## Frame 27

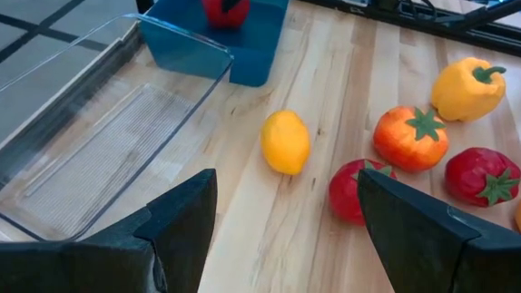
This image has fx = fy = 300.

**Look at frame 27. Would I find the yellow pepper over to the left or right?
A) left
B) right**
B

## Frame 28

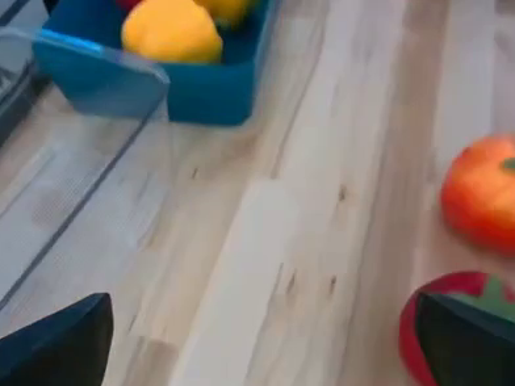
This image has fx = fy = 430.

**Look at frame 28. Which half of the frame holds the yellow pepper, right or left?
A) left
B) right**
A

